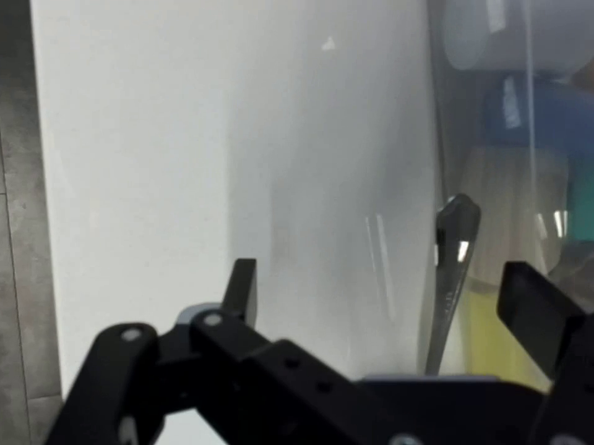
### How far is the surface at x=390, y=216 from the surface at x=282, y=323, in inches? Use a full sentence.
A straight line from the surface at x=390, y=216 to the surface at x=282, y=323 would be 2.8 inches long.

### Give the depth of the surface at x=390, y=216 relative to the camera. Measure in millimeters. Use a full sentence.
In this image, the depth of the surface at x=390, y=216 is roughly 216 millimeters.

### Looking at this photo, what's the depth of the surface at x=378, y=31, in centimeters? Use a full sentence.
Looking through the camera, the surface at x=378, y=31 is about 19.5 centimeters away.

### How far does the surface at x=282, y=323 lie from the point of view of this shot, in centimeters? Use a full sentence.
The surface at x=282, y=323 is at a depth of 21.0 centimeters.

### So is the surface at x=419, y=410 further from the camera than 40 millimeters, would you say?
Yes

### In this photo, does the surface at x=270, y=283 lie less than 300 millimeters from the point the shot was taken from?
Yes

